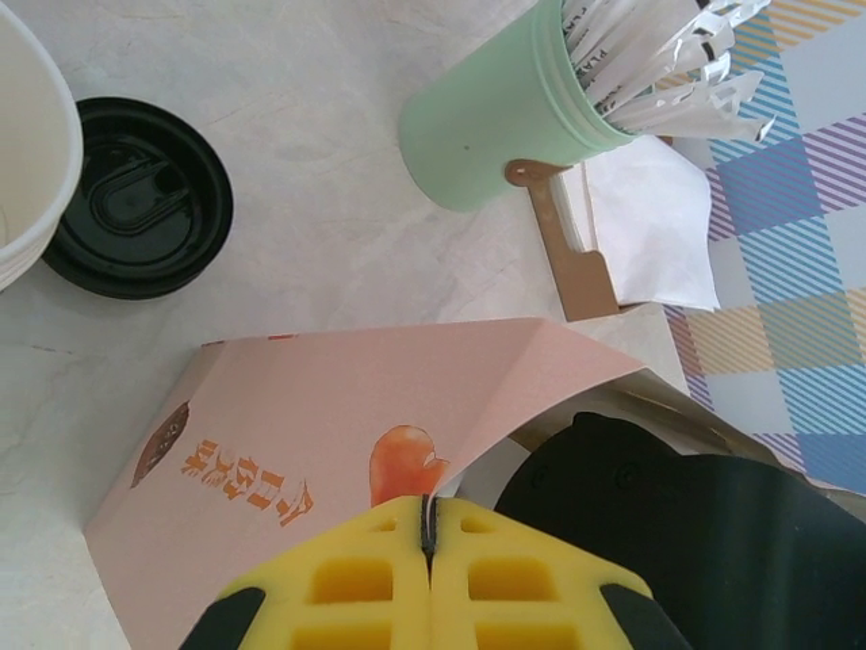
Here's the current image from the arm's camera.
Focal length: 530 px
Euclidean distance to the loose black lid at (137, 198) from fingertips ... 0.244 m
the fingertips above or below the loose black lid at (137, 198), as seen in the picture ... below
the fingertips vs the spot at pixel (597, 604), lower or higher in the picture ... higher
